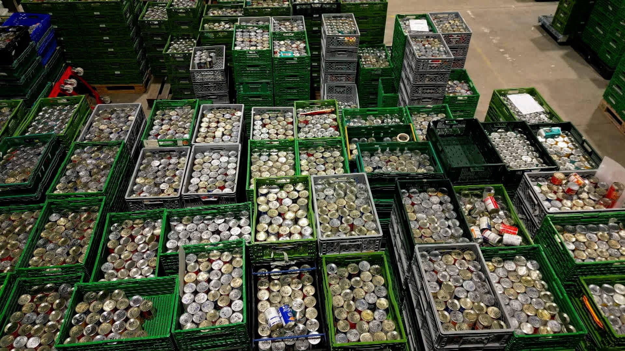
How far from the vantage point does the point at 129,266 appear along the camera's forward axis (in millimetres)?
3730

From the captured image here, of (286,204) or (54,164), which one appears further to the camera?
(54,164)

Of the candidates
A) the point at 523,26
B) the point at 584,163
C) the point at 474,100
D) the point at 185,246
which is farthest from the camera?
the point at 523,26

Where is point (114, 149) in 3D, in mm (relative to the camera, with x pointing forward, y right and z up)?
(4859, -2495, 325)

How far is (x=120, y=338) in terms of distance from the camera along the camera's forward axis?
3131mm

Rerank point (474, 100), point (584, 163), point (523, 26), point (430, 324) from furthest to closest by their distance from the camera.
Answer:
point (523, 26)
point (474, 100)
point (584, 163)
point (430, 324)

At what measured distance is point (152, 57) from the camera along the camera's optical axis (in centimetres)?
806

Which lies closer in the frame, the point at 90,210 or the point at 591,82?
the point at 90,210

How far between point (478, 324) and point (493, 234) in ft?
3.28

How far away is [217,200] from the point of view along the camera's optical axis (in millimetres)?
4316

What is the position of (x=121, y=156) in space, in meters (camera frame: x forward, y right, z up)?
(4.73, -2.34, 0.24)

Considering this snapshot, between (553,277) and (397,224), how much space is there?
1412 mm

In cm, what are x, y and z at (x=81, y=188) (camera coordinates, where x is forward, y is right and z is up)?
(438, -262, -15)

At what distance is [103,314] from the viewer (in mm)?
3297

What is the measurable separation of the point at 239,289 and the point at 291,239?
638 millimetres

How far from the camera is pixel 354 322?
3.22 meters

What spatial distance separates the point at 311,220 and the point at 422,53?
3711 millimetres

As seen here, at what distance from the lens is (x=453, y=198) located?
155 inches

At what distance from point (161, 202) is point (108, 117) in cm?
203

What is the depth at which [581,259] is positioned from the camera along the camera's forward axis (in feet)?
11.7

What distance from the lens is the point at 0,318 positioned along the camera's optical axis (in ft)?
10.8

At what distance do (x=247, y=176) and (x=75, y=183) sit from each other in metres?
1.98

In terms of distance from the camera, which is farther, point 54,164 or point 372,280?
point 54,164
